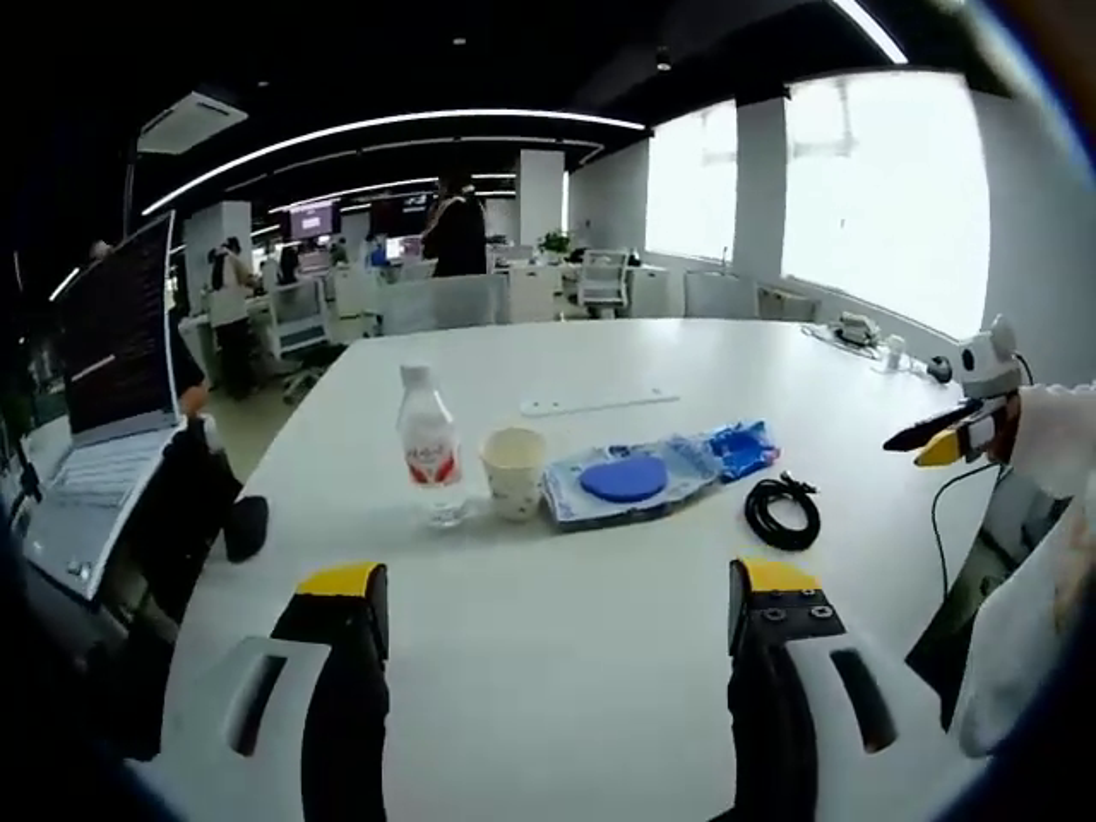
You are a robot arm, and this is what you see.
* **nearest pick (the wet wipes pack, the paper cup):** the paper cup
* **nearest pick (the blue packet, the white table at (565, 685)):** the white table
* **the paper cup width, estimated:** 5.5 centimeters
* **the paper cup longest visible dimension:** 9.7 centimeters
